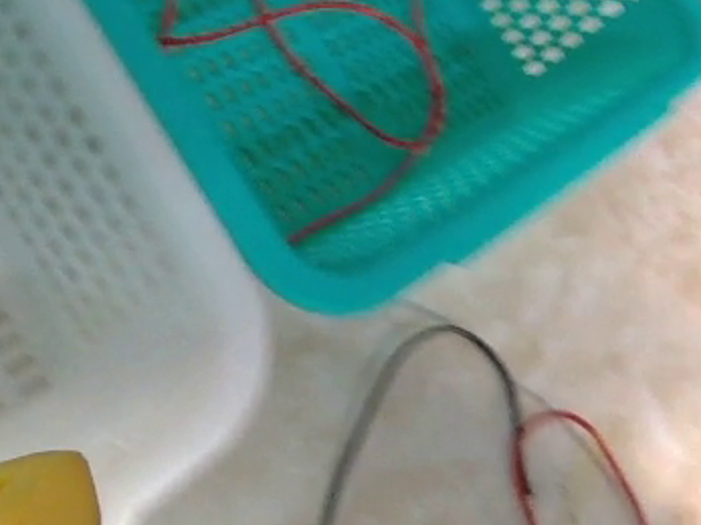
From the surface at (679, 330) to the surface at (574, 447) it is 0.102 metres.
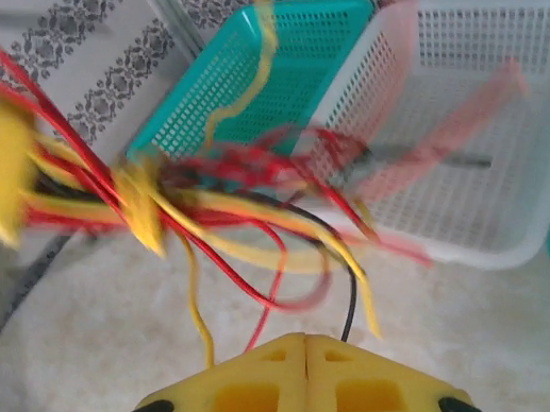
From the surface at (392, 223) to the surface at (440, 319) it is 0.123 metres.
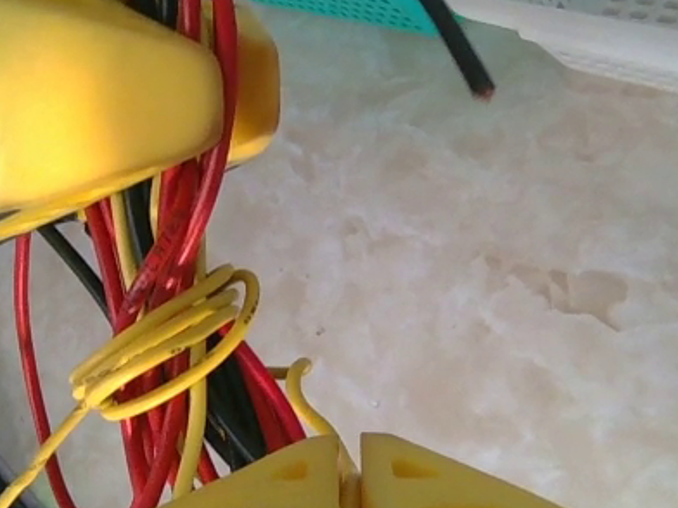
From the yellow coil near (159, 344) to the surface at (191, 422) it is 0.017 metres.
